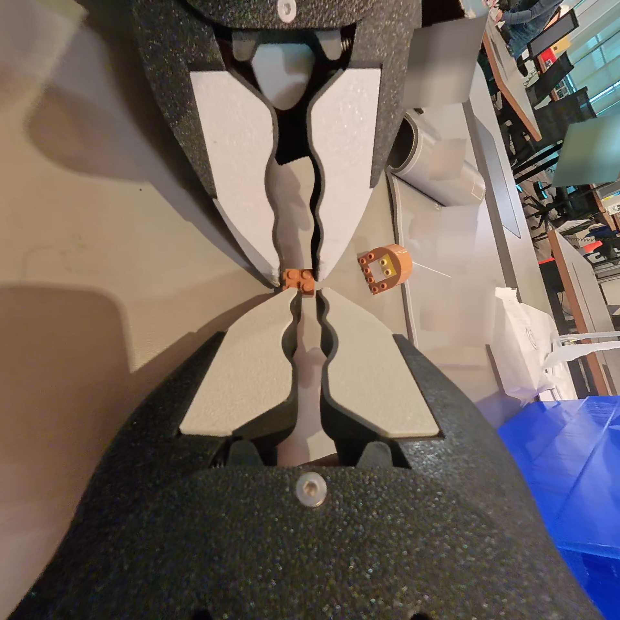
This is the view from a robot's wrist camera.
[request] Tell me the distance from the viewpoint to pixel 268,156.
[reply] 4.1 inches
[request] I want to know how far pixel 122,158 is from the camera.
[reply] 4.9 inches
[request] the camera and pixel 26,504 less than 8 inches apart?
[reply] Yes
[request] Report the point-to-point distance between pixel 268,156 and pixel 122,158.
[reply] 3.1 inches
[request] distance from camera to pixel 231,354?
[reply] 3.4 inches
[request] Say whether pixel 386,434 sits closer to the lens than pixel 261,574 does.
[reply] No
[request] Is it more than 5.9 inches from the camera to pixel 391,39?
[reply] No
